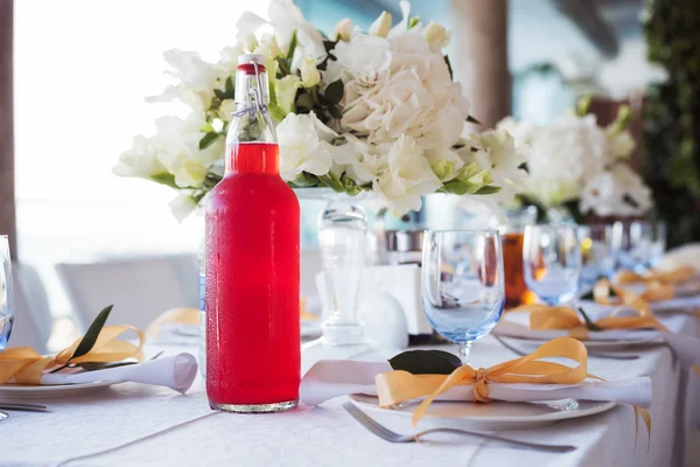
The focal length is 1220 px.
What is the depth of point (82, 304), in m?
2.177
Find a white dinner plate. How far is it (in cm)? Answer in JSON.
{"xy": [487, 413], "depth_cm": 108.1}
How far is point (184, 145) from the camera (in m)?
1.395
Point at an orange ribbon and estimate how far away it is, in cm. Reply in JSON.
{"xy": [498, 373], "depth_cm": 114.4}
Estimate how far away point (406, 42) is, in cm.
144.3
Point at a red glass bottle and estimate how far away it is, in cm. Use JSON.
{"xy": [251, 264], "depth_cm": 114.9}
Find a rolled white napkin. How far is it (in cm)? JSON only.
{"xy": [365, 374], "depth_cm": 119.7}
